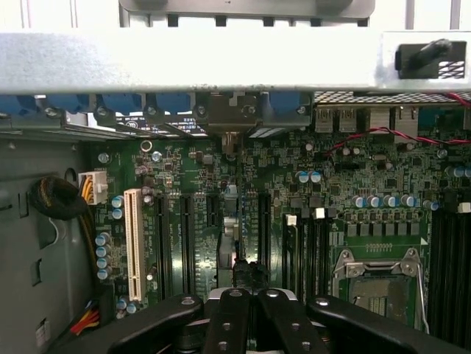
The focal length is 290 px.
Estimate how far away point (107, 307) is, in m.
0.220
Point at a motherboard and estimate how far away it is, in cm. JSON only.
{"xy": [335, 221], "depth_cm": 23.5}
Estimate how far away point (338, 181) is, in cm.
23.2
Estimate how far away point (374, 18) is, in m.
0.241
